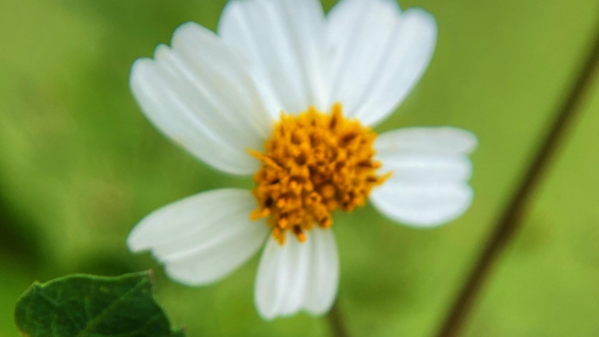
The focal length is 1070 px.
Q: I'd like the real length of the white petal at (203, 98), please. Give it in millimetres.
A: 11 mm.
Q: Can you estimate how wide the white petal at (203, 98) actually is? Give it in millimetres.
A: 8 mm.
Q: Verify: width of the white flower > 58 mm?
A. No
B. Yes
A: A.
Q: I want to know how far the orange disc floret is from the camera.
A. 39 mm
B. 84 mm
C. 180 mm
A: B.
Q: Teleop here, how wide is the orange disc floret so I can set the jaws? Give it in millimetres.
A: 11 mm.
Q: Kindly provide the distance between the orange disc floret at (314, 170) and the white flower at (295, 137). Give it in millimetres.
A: 3 mm.
